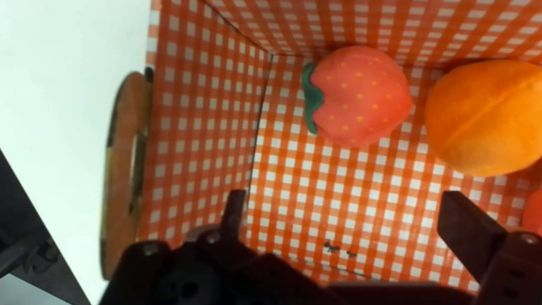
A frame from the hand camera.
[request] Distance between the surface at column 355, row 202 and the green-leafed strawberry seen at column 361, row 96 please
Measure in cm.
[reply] Around 9.1 centimeters
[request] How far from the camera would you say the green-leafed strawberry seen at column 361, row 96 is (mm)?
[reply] Around 185 millimeters
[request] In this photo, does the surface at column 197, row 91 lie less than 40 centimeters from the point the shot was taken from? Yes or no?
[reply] Yes
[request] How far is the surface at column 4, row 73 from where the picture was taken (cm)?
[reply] Around 30.7 centimeters
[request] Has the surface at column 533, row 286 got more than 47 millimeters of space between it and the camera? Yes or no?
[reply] Yes
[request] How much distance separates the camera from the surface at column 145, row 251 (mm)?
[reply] Around 106 millimeters
